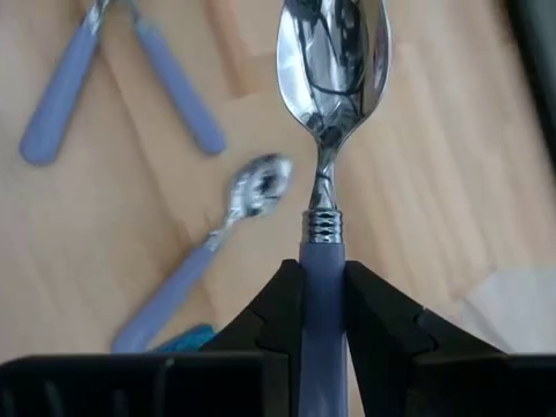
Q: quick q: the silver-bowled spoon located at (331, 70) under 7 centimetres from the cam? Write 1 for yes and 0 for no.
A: 0
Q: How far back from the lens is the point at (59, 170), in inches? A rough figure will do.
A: 9
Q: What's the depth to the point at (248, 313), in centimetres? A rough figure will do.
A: 7
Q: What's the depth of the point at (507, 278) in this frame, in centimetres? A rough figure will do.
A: 36
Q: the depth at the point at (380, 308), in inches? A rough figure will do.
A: 3
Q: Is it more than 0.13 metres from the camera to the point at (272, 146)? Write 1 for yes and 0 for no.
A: 1
